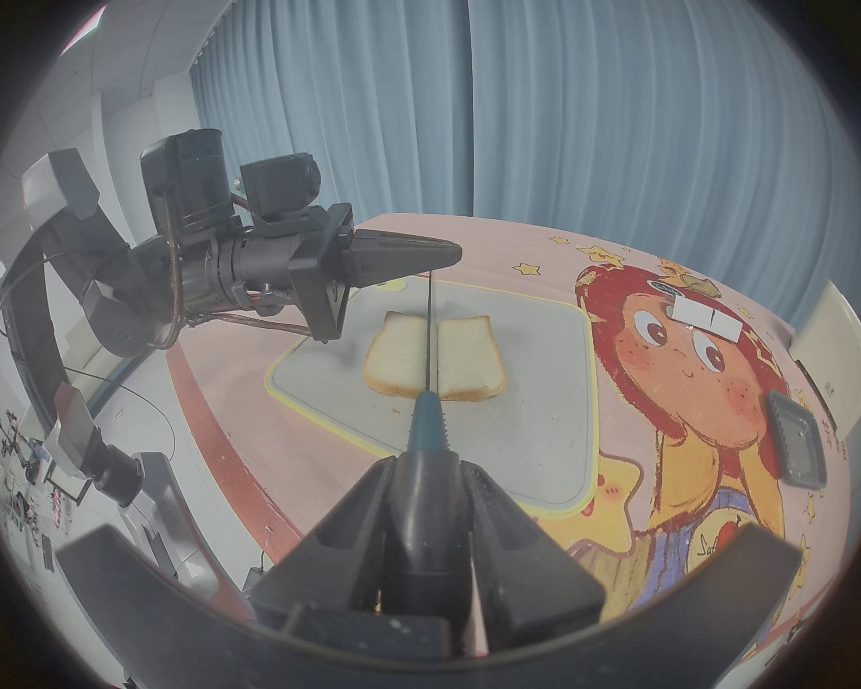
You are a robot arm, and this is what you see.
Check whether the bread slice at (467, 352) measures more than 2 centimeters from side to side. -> Yes
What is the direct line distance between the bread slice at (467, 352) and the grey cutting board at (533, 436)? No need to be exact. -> The distance is about 7 centimeters.
